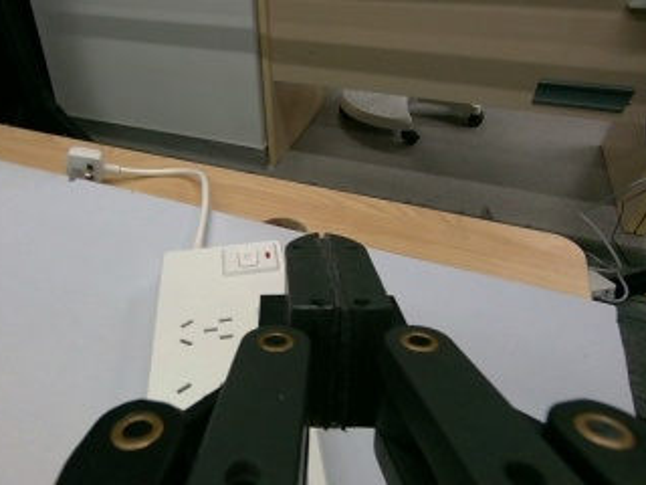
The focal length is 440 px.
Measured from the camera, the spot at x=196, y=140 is one hundred sixty-two centimetres away.
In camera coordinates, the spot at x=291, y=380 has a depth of six centimetres.
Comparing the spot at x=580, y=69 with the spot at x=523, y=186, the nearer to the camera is the spot at x=580, y=69.
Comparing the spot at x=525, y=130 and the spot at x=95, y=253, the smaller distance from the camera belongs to the spot at x=95, y=253.
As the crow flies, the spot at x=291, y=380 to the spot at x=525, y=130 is two hundred nine centimetres.
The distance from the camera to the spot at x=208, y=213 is thirty-eight centimetres.
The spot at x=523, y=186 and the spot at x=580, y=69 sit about forty-eight centimetres from each other.
